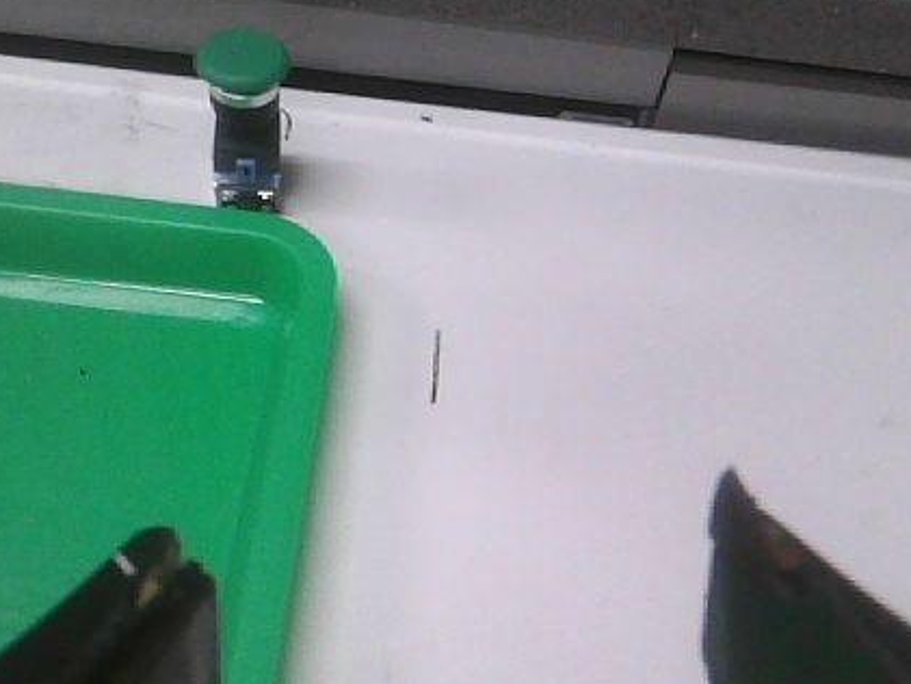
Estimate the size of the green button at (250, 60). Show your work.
Real size ~ 3.8 cm
Edges: (195, 60), (288, 60)
Size in the image = 288 - 195 = 93 px
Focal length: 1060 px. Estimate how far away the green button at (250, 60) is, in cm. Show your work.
Depth = focal length * real size / size in the image = 1060 * 3.8 / 93 = 43.3 cm
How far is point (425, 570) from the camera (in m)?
0.380
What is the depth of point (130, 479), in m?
0.389
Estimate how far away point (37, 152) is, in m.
0.497
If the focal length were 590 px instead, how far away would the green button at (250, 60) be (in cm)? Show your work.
Depth = focal length * real size / size in the image = 590 * 3.8 / 93 = 24.1 cm
